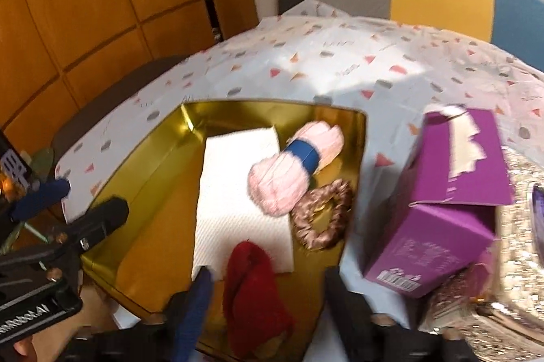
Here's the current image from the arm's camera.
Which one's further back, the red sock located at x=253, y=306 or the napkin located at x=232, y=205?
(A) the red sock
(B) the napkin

B

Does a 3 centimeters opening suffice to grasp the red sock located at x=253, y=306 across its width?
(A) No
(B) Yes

A

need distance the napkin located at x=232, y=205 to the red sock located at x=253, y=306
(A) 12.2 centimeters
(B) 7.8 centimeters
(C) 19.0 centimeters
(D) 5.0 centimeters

A

